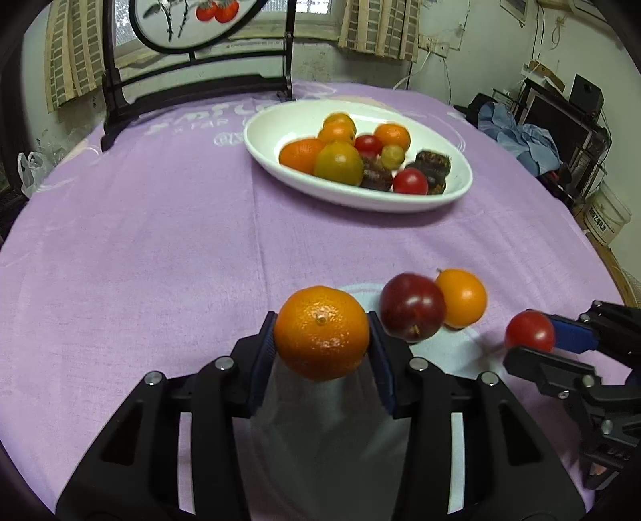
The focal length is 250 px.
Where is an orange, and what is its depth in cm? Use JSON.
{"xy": [321, 328], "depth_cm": 9.4}
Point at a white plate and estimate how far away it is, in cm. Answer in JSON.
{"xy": [281, 124], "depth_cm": 27.3}
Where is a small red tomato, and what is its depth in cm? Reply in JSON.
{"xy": [410, 180], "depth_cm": 18.4}
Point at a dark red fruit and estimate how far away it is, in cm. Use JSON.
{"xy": [412, 303], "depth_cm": 11.5}
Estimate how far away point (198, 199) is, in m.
0.191
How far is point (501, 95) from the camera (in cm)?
86.7
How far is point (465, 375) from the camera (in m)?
0.119
